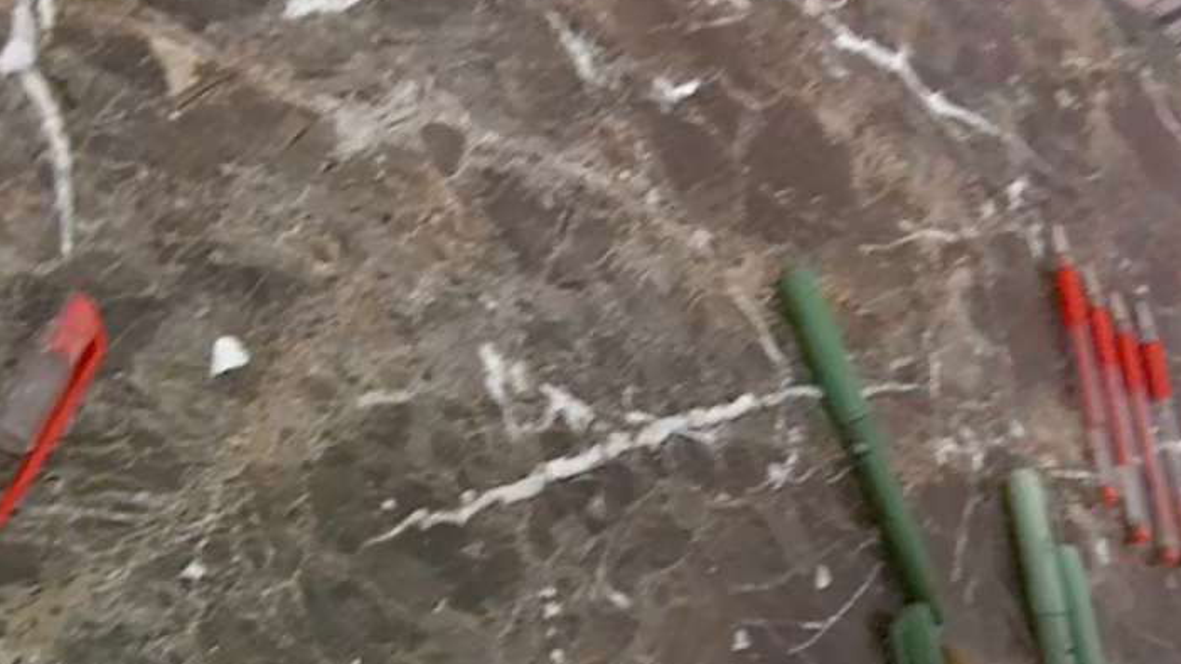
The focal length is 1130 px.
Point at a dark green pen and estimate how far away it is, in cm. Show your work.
Pixel: (812, 317)
Endpoints: (792, 269), (937, 623)
Size in pixels = √((937 - 792)² + (623 - 269)²) = 383 px
Actual size ≈ 13.6 cm
Distance = focal length · actual size / size in pixels = 1130 · 13.6 / 383 = 40.1 cm
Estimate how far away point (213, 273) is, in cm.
28.6
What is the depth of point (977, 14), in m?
0.605
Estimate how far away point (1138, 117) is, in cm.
71.7
